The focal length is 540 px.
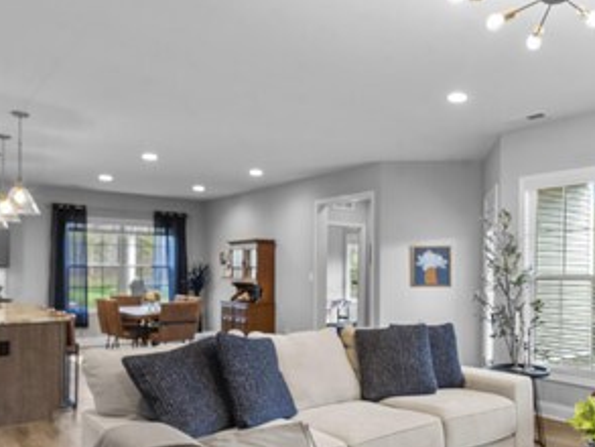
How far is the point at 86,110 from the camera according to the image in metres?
5.34

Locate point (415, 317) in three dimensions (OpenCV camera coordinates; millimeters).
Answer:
(1466, 1160, 6432)

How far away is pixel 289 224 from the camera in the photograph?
881cm

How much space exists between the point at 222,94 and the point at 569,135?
9.72 ft

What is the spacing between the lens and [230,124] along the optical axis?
5.60 meters

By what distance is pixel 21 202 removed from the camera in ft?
18.5

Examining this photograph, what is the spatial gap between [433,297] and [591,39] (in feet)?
12.8

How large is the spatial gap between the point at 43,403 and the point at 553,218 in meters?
4.82

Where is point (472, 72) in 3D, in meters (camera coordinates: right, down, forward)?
(1.25, -1.06, 3.73)

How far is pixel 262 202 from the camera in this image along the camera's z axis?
9.63 meters

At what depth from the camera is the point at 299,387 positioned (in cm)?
319

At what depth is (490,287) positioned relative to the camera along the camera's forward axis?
552cm

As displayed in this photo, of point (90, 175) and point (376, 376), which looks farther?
point (90, 175)

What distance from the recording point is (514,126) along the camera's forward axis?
4903 mm

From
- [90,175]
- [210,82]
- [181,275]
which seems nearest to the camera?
[210,82]

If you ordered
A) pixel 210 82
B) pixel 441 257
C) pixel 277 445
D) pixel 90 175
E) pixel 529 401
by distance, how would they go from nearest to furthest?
pixel 277 445
pixel 529 401
pixel 210 82
pixel 441 257
pixel 90 175

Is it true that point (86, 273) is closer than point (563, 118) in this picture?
No

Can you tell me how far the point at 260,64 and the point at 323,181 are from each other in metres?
4.16

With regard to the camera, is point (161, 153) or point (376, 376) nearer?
point (376, 376)

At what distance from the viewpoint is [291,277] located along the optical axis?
8.68m

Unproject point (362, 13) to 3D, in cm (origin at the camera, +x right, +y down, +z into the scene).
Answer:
(38, -113, 302)

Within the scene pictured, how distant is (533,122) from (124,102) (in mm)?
3550

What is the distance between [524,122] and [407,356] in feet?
8.72
